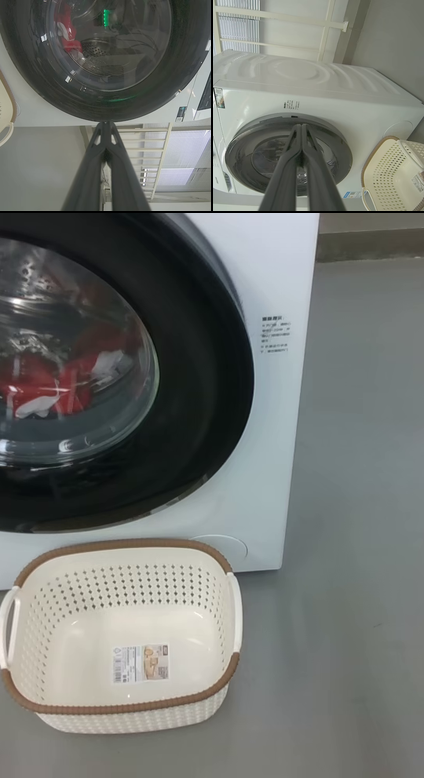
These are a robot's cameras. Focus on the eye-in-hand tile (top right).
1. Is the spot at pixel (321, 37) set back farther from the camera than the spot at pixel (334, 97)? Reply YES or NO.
YES
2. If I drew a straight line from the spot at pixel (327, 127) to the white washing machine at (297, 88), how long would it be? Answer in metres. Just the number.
0.152
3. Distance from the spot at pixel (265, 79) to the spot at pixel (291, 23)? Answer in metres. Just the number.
0.644
